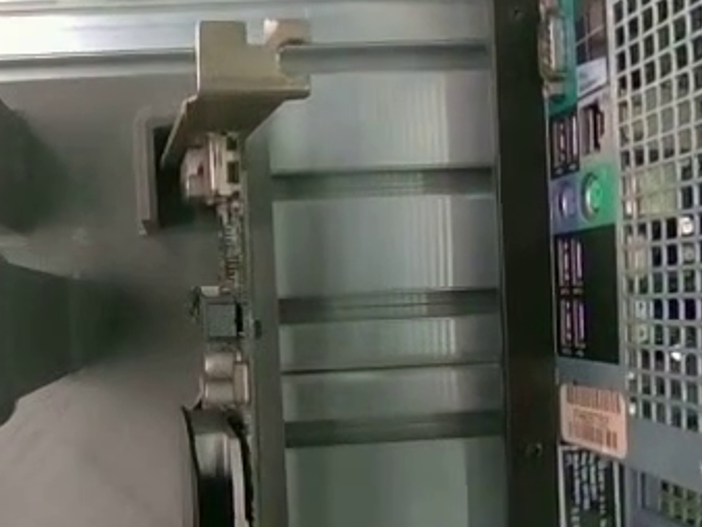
the gpu @ (229, 507) distance from lens: 175 mm
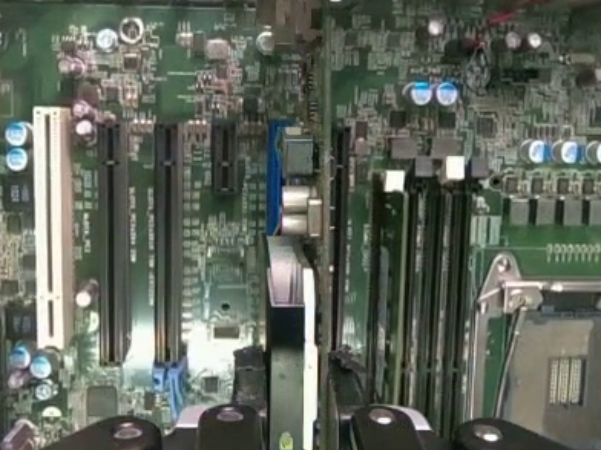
the gpu @ (293, 340) distance from lens: 130 mm
